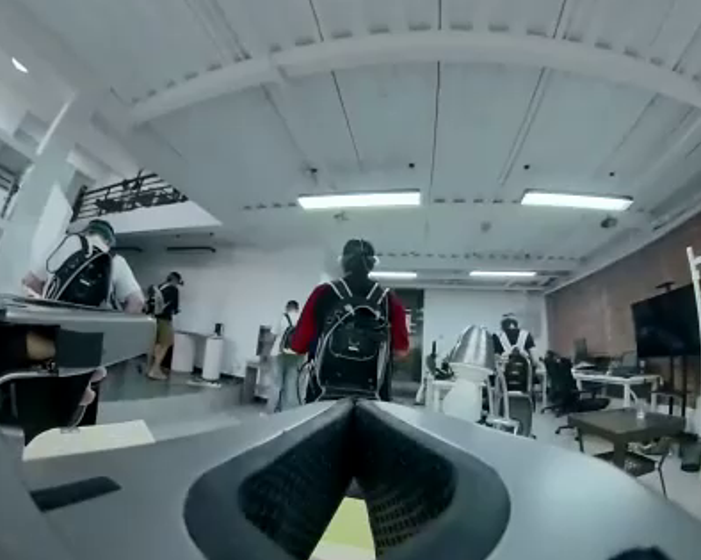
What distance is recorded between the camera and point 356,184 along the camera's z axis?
295.5cm

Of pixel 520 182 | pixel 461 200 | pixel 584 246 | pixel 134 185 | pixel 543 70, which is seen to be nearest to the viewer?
pixel 543 70

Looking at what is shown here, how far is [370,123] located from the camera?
6.770ft

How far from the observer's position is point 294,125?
2143 mm

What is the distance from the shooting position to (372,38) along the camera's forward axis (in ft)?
4.251

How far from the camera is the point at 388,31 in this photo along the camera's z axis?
1.270 m

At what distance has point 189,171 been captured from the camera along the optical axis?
2.765 meters

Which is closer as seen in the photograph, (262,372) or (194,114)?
(194,114)

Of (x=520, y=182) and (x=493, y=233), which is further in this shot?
(x=493, y=233)

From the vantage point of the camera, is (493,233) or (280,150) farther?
(493,233)

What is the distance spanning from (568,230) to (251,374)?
5.444 meters

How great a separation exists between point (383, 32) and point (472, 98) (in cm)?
82.4

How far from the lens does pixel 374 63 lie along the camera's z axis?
134.2 cm

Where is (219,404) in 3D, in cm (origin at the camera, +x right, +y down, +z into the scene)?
(-186.7, 177.7, 344.9)

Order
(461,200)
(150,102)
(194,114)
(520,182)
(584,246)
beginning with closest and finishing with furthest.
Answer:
(150,102)
(194,114)
(520,182)
(461,200)
(584,246)

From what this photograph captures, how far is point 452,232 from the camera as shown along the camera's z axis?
3.901 meters

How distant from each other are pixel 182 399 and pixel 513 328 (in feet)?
12.378

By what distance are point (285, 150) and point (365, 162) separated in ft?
2.683

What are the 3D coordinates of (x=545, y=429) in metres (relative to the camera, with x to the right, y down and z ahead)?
(2.780, 2.182, 3.057)

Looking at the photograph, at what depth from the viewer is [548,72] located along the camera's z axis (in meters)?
1.274

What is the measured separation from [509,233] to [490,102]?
251.6cm

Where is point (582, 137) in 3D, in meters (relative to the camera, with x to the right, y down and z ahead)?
(2.022, -1.239, 1.707)

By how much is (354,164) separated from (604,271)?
4.440m
